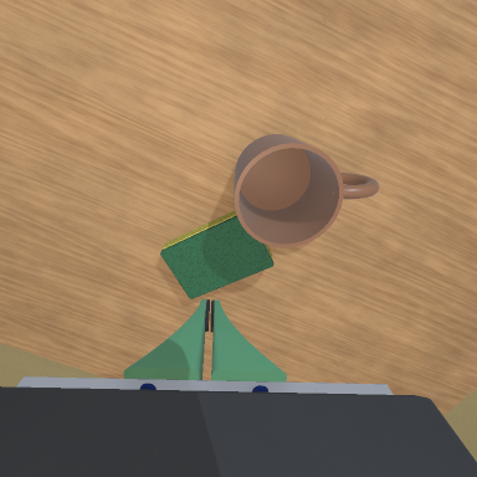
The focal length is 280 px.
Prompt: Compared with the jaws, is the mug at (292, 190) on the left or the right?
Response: Right, I think.

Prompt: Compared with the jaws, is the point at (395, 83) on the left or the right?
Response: Right, I think.

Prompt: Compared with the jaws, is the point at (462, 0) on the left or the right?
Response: Right, I think.

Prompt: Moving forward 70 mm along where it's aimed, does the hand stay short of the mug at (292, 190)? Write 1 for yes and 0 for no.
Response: 1

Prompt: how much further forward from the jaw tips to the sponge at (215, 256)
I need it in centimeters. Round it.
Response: That'd be 13 cm.

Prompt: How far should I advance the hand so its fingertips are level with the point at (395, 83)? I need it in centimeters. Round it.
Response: Estimated 15 cm.

